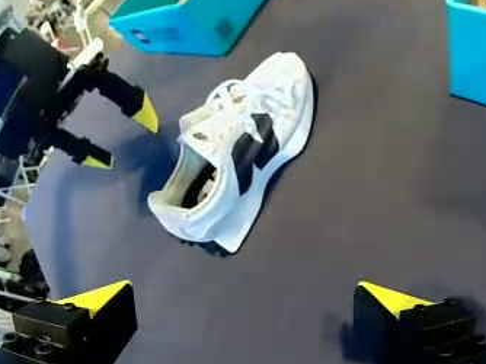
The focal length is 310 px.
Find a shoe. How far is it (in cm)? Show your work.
Position in the image: (252, 124)
Edge pixels: (188, 114), (275, 171)
Apparent span = sqrt((275 - 188)**2 + (171 - 114)**2) = 104 px
Actual span ~ 12.7 cm
Distance from the camera = focal length * actual span / apparent span = 310 * 12.7 / 104 = 37.9 cm
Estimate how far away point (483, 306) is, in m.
0.212
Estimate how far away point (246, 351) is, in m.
0.322
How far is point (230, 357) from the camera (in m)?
0.328
